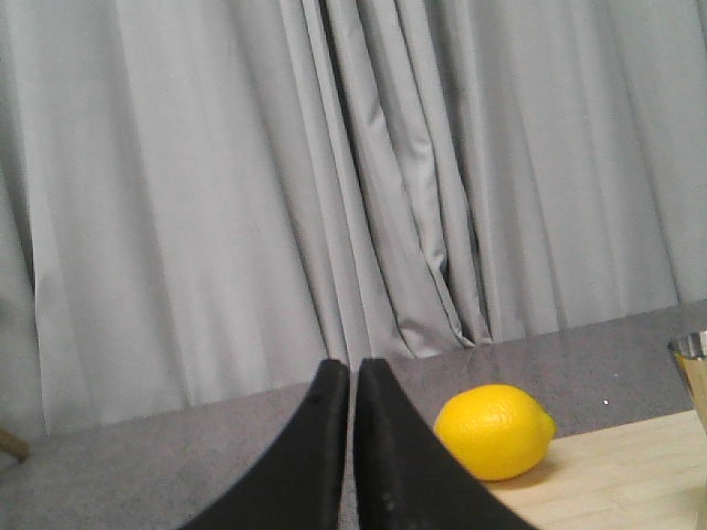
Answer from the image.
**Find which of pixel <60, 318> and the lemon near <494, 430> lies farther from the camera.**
Pixel <60, 318>

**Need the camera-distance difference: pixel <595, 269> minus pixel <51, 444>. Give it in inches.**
5.4 in

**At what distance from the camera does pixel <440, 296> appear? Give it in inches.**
29.7 in

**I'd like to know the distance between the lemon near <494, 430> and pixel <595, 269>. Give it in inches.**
20.4 in

